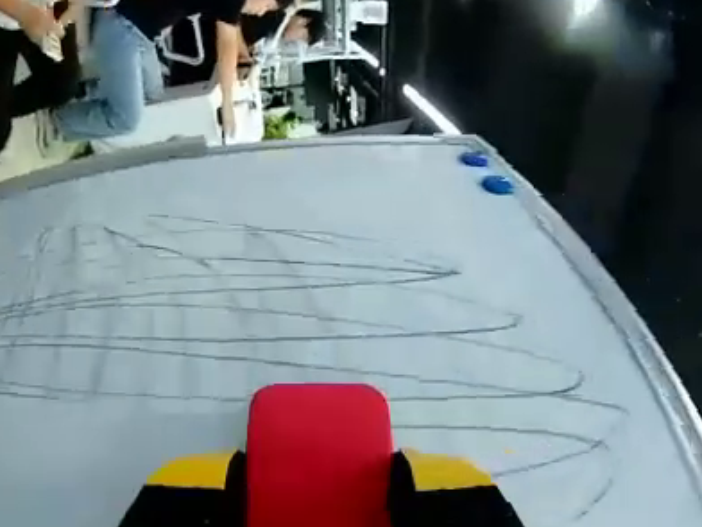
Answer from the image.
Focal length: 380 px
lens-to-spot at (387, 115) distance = 4.36m
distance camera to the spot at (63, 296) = 0.19m
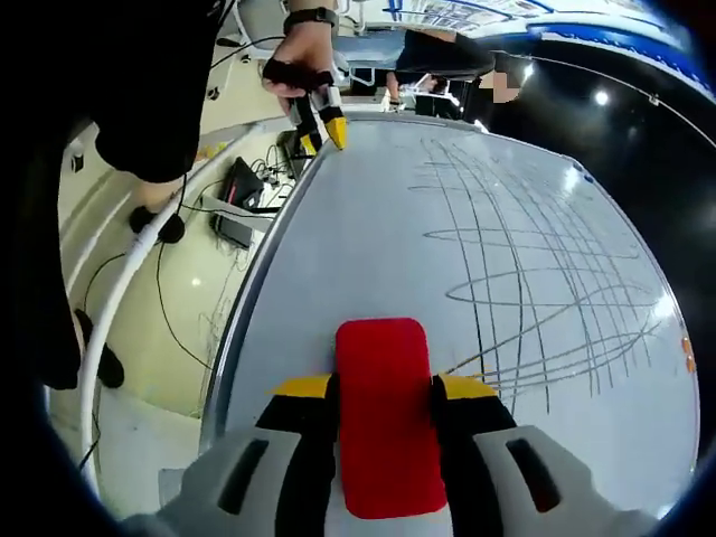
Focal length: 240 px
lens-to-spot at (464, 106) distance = 3.47m
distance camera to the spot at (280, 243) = 0.20m
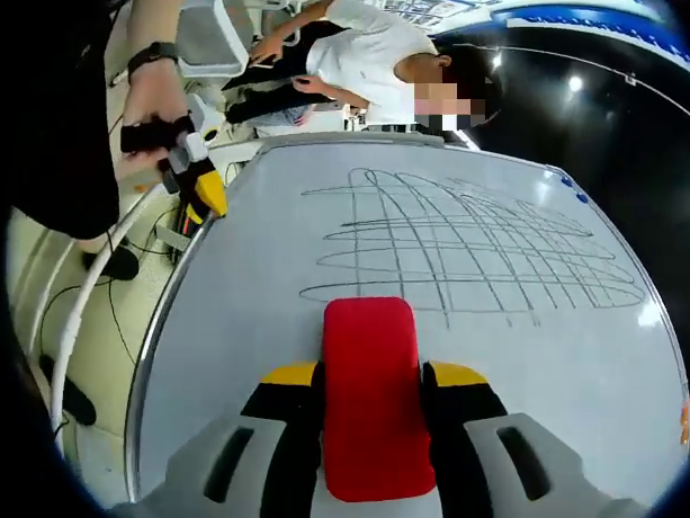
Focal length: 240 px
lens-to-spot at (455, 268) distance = 0.17m
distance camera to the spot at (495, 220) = 0.21m
